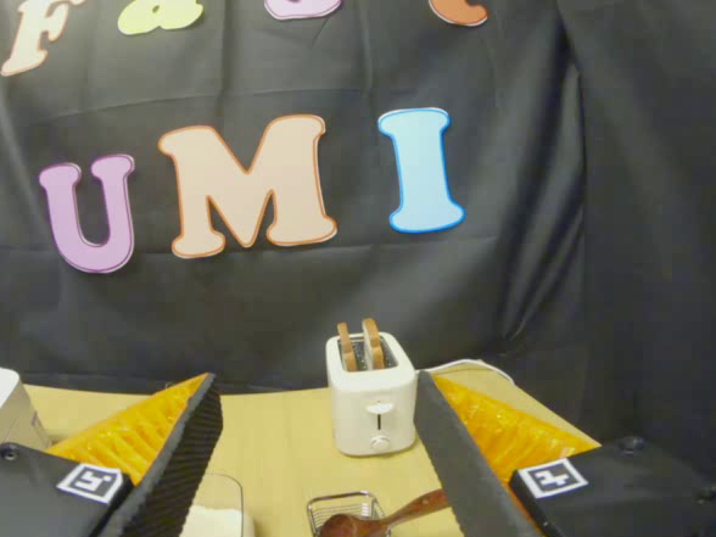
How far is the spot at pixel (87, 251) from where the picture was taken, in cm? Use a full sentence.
The spot at pixel (87, 251) sits 66.7 cm from the camera.

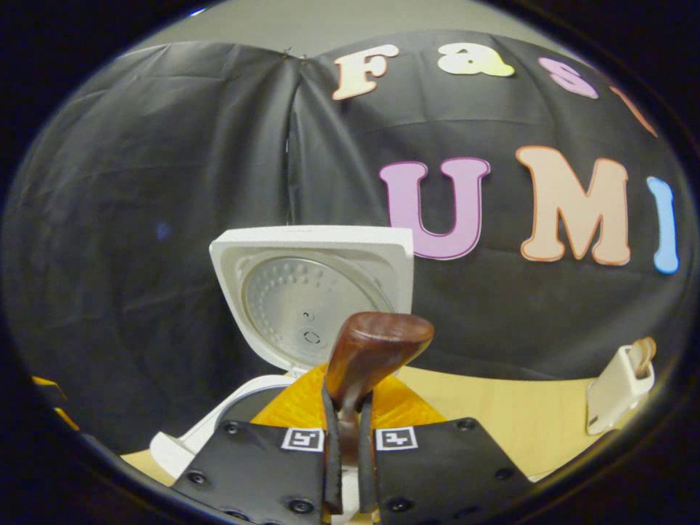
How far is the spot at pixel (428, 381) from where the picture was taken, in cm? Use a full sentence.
The spot at pixel (428, 381) sits 46.2 cm from the camera.

